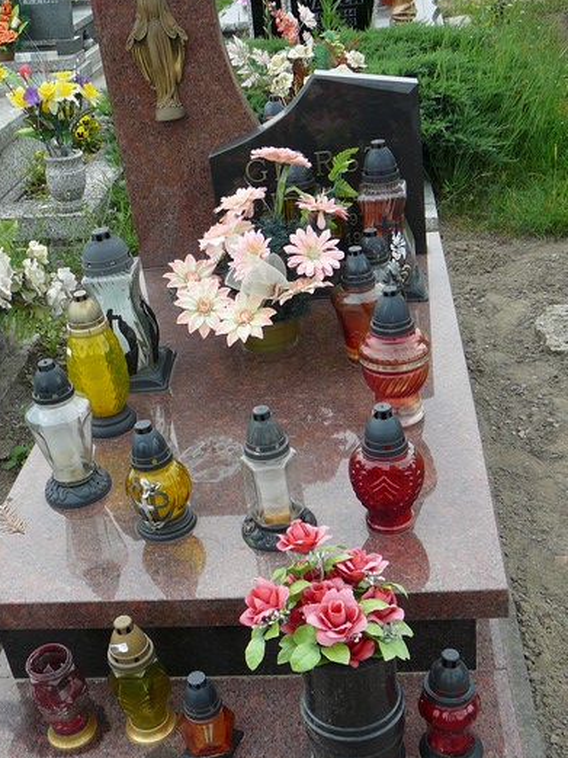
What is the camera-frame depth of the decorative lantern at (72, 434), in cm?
180.9
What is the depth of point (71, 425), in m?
1.740
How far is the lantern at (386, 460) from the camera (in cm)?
160.2
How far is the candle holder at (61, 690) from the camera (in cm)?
160.2
